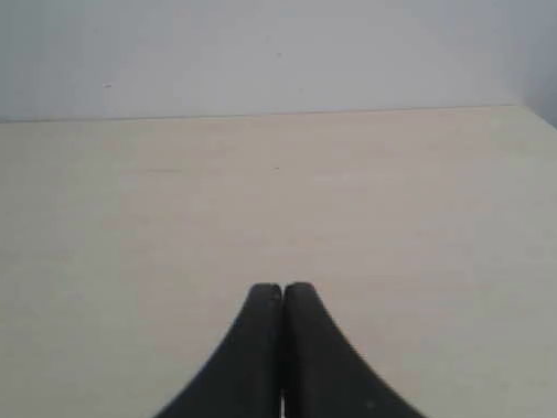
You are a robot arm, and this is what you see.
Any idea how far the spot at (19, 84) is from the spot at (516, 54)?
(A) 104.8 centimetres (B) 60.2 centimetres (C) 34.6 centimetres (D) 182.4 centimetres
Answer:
(B) 60.2 centimetres
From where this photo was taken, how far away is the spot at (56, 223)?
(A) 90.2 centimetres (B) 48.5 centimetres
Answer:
(B) 48.5 centimetres
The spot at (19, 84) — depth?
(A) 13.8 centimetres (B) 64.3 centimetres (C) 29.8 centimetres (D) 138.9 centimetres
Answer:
(B) 64.3 centimetres
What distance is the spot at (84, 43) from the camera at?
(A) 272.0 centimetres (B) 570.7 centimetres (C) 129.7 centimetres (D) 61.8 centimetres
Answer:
(D) 61.8 centimetres
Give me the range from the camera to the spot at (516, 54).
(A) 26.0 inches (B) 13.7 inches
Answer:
(A) 26.0 inches
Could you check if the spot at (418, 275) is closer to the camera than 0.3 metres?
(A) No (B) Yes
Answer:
(A) No
